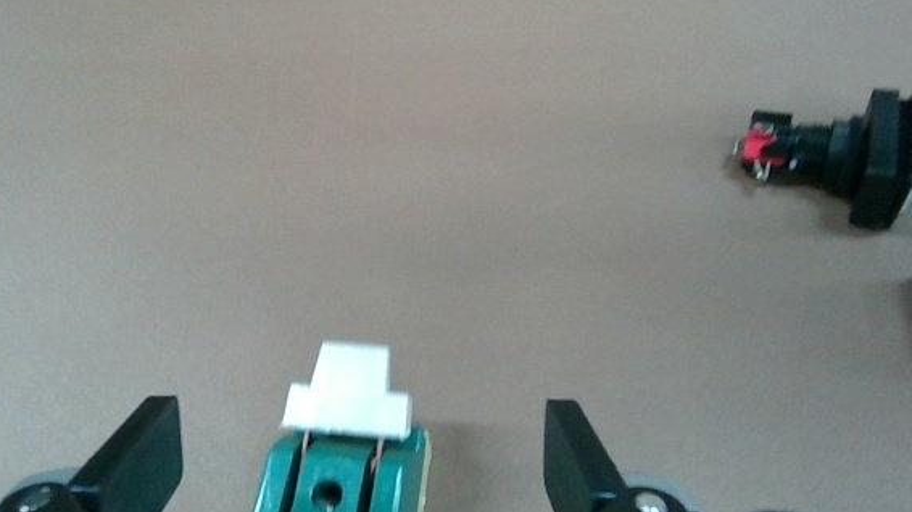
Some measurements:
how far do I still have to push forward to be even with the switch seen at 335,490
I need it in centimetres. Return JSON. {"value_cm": 1.2}
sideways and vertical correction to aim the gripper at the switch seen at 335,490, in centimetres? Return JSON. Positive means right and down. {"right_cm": -0.8, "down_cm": 2.2}
